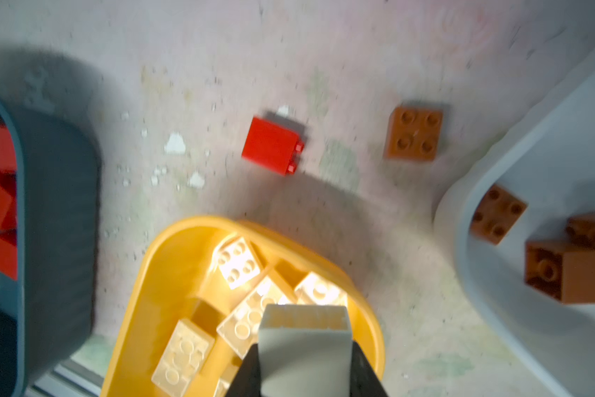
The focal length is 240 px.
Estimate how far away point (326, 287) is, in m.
0.188
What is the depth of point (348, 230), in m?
0.198
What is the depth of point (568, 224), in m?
0.169
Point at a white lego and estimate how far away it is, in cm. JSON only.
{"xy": [189, 346], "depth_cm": 20.7}
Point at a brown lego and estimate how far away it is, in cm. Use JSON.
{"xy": [500, 210], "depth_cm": 16.0}
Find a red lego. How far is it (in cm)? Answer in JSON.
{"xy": [273, 145], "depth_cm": 18.2}
